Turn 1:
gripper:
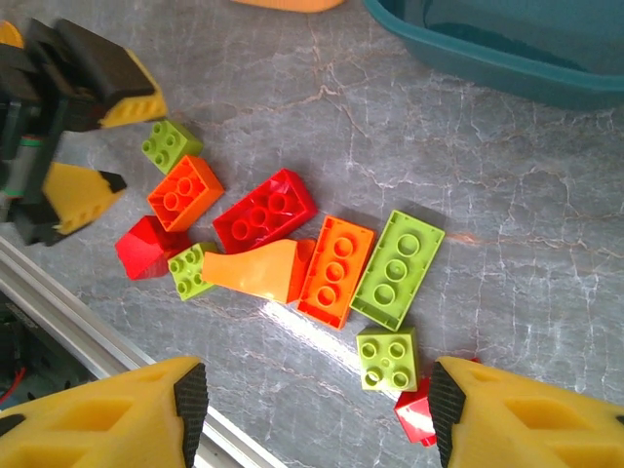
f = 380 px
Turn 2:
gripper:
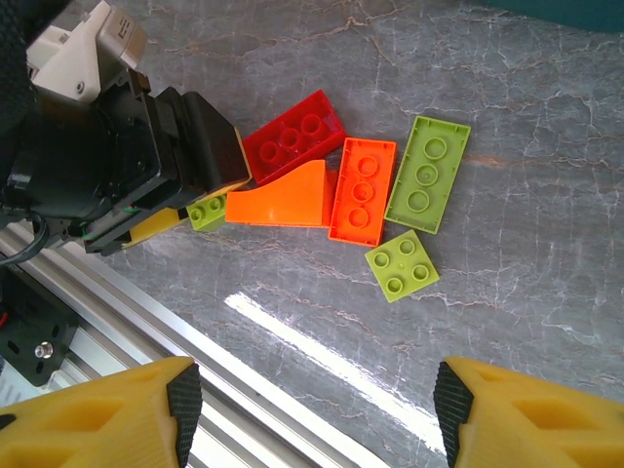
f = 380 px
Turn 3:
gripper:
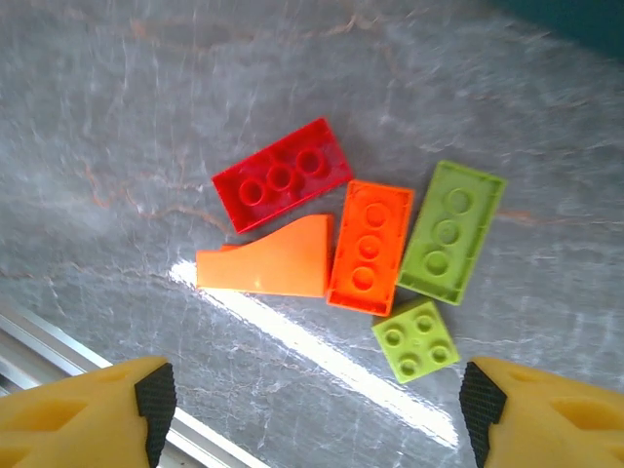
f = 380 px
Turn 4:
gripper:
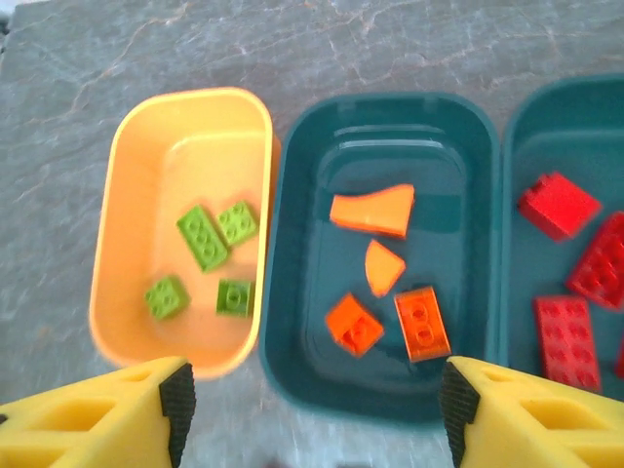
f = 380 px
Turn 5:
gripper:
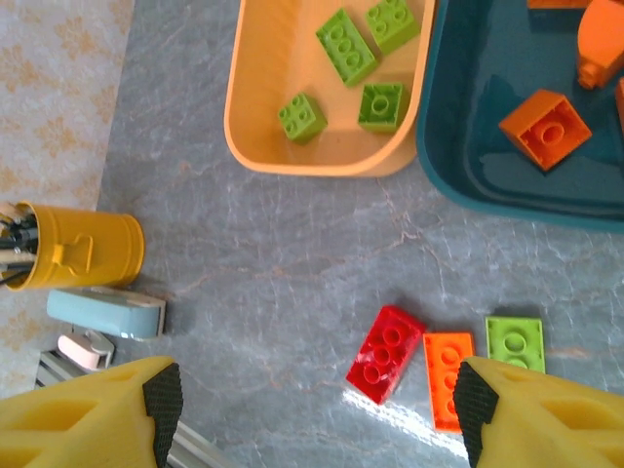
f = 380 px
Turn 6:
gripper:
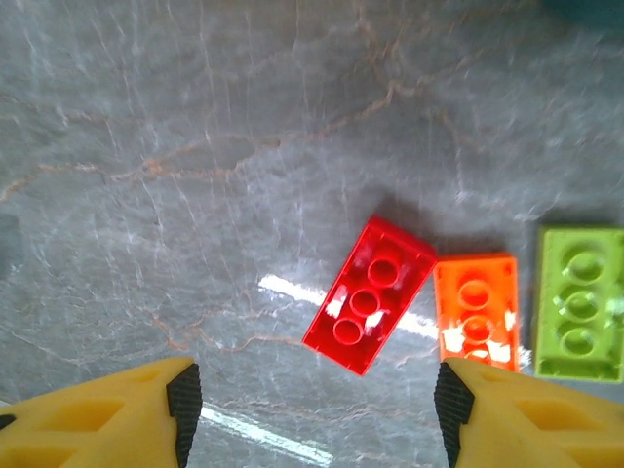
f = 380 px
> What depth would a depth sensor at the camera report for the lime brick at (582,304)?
6.0 inches
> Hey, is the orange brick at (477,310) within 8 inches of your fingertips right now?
yes
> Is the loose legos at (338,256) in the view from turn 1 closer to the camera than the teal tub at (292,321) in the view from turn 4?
yes
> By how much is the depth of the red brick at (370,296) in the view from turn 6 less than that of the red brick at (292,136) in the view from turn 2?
3.1 inches
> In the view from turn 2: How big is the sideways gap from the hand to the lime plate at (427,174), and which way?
right: 2.6 inches
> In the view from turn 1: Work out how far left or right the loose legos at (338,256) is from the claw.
right: 0.5 inches
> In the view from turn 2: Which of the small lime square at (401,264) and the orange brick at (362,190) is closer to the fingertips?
the small lime square
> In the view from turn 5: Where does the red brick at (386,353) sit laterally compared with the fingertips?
right: 2.0 inches
